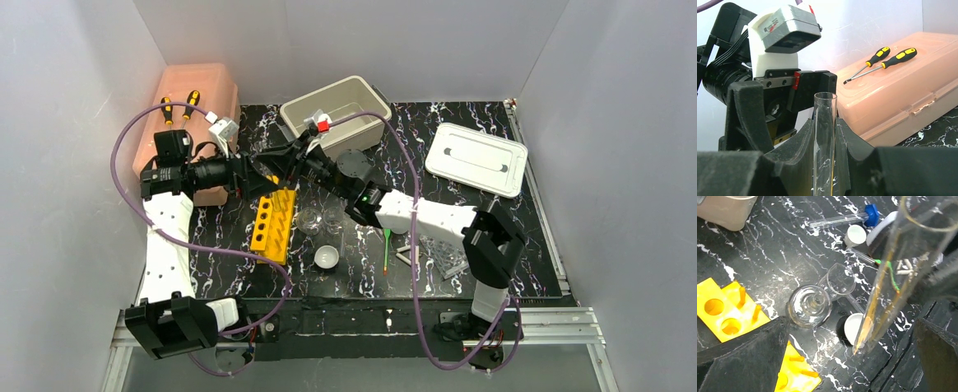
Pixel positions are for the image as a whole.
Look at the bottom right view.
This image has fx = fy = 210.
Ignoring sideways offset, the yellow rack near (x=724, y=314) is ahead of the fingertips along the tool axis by 7.0 centimeters.
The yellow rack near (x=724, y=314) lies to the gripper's left.
